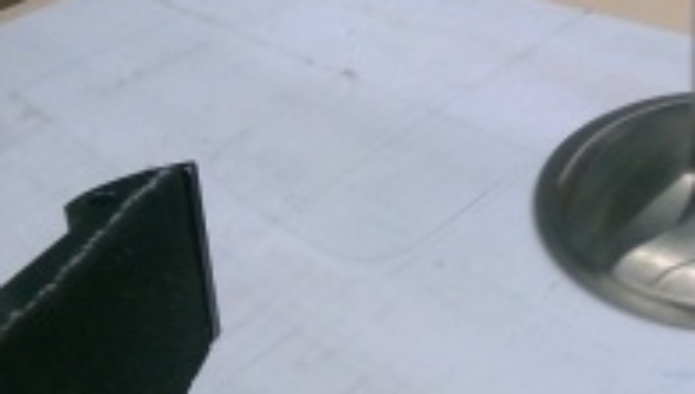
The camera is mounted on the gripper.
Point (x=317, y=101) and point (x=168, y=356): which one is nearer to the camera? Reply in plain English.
The closer one is point (x=168, y=356).

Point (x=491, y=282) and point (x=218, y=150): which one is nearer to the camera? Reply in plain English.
The closer one is point (x=491, y=282).

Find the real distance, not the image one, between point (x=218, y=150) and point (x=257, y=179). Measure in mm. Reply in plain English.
Somewhere around 40 mm.

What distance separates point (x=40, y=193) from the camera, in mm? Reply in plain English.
The depth is 422 mm.

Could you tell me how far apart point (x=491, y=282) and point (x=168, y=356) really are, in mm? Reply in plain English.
Around 207 mm, point to point.

